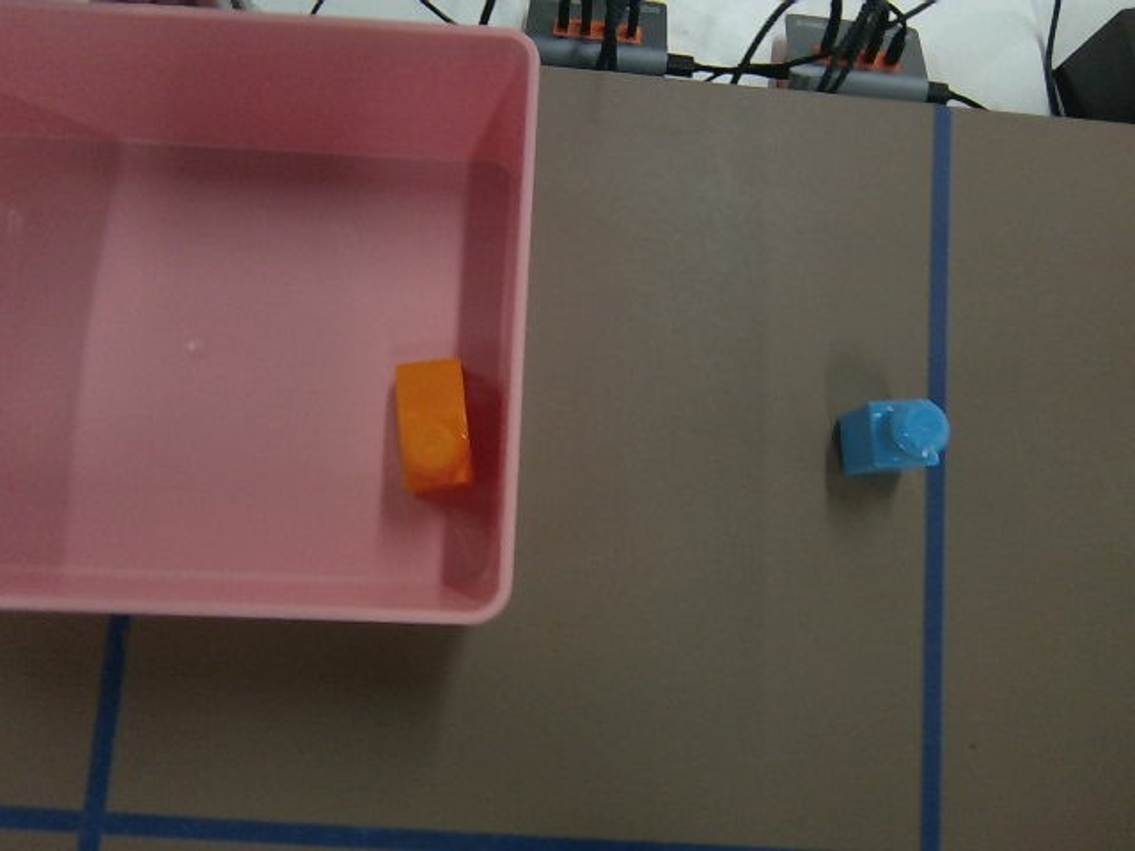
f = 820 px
length the small blue block @ (884, 435) please
A rough figure will do. Say it as you would aloud. Five centimetres
What's the orange block @ (431, 385)'s width? A rough figure will do. Say it as you would aloud. Three centimetres
How wide does the small blue block @ (884, 435) measure? A rough figure will do. Say it as you would aloud. Three centimetres
